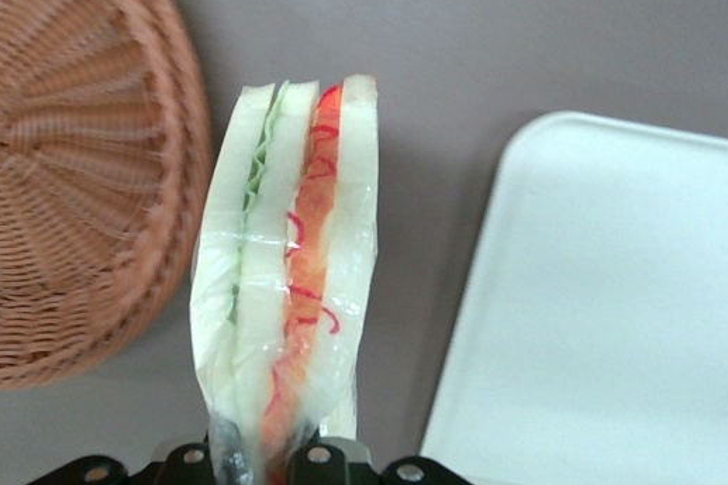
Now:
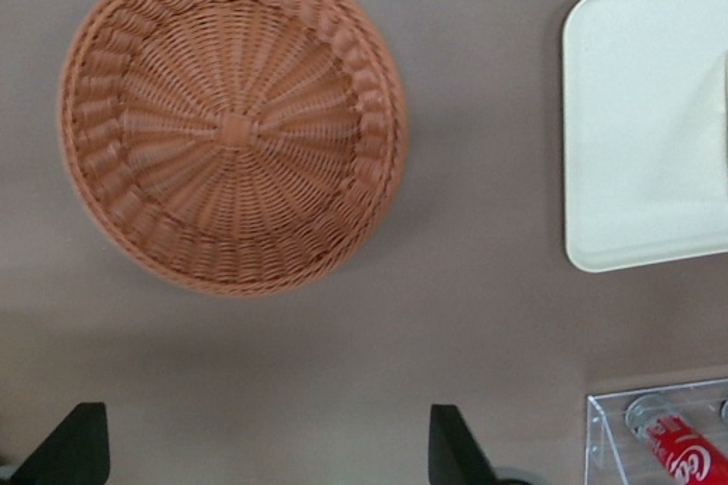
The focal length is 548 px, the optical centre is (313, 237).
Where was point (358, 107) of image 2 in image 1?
[164, 157]
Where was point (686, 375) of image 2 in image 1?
out of view
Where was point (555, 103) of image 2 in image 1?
[464, 249]
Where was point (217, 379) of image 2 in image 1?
out of view
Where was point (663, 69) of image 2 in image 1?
[632, 256]
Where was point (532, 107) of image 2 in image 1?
[430, 244]
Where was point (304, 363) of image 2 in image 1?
[23, 475]
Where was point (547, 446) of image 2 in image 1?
out of view
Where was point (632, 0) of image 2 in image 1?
[619, 142]
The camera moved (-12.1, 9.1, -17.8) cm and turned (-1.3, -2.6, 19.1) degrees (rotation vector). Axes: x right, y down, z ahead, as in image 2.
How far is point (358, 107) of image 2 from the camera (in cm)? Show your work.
Match in image 1: (164, 157)
Lens distortion: small
Corrected for the turn = (164, 157) rotated by (1.3, 2.6, -19.1) degrees = (170, 194)
Shift in x = 170 − 358 = -188 px
Pixels from centre = 170 − 313 = -143 px
Depth = (focal length × move right − pixels from centre × move ahead) ÷ shift = (548 × (-12.1) − (-143) × (-17.8)) ÷ (-188) = (-6630.8 − 2545.4) ÷ (-188) = -9176.2 ÷ (-188) = 48.8 cm
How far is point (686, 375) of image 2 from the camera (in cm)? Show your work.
Match in image 1: out of view, so can't triangulate
Depth ≈ 60.5 cm
